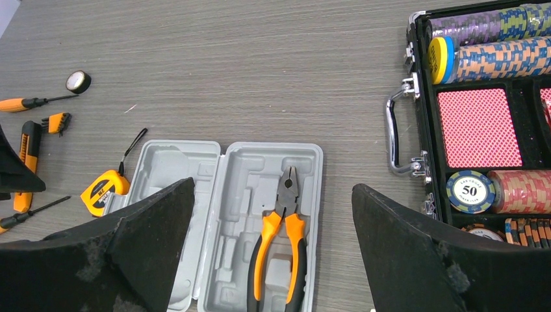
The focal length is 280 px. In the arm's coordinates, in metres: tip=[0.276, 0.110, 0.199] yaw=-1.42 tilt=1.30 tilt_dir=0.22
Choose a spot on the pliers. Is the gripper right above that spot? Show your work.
Pliers: at (288, 188)
Where the gripper would land: (315, 233)
Gap right in the picture ≈ -0.028 m
Gap up in the picture ≈ 0.051 m
Picture right, in the arm's axes = (cos(yaw), sin(yaw)) = (cos(-1.42), sin(-1.42)) = (0.150, -0.989)
Picture up, in the arm's axes = (-sin(yaw), cos(yaw)) = (0.989, 0.150)
Move = gap right * picture right + gap up * picture up = -0.028 * (0.150, -0.989) + 0.051 * (0.989, 0.150) = (0.046, 0.035) m
New position = tip + move = (0.276, 0.110) + (0.046, 0.035) = (0.322, 0.145) m
Distance to move = sqrt(0.046^2 + 0.035^2) = 0.058 m
Lined up (within 0.02 m)? 0.058 >= 0.02, so no
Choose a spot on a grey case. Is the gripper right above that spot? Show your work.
Grey case: at (236, 177)
Where the gripper would land: (315, 233)
Gap right in the picture ≈ -0.096 m
Gap up in the picture ≈ 0.072 m
Picture right, in the arm's axes = (cos(yaw), sin(yaw)) = (cos(-1.42), sin(-1.42)) = (0.150, -0.989)
Picture up, in the arm's axes = (-sin(yaw), cos(yaw)) = (0.989, 0.150)
Move = gap right * picture right + gap up * picture up = -0.096 * (0.150, -0.989) + 0.072 * (0.989, 0.150) = (0.057, 0.106) m
New position = tip + move = (0.276, 0.110) + (0.057, 0.106) = (0.333, 0.216) m
Distance to move = sqrt(0.057^2 + 0.106^2) = 0.120 m
Lined up (within 0.02 m)? 0.120 >= 0.02, so no
